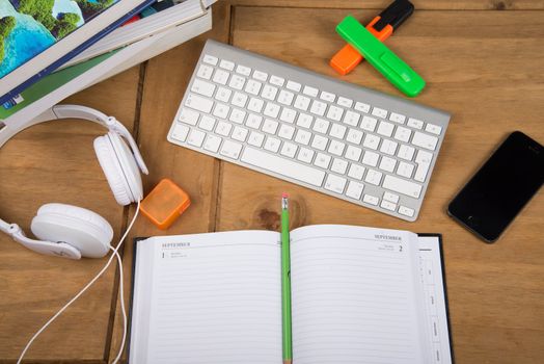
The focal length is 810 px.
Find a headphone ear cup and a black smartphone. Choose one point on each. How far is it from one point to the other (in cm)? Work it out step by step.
Headphone ear cup: at (74, 229), depth ≈ 79.0 cm
Black smartphone: at (500, 187), depth ≈ 85.8 cm
Difference across the image ≈ 43.9 cm
Depth difference = 85.8 − 79.0 = 6.8 cm
Distance = √(difference across the image² + depth difference²) = √(43.9² + 6.8²) = 44.4 cm
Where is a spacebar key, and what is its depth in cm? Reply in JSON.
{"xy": [283, 166], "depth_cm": 87.0}
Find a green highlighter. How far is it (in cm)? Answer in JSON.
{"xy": [380, 56], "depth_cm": 90.4}
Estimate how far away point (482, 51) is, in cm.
92.3
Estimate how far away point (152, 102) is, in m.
0.909
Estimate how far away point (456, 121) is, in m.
0.894
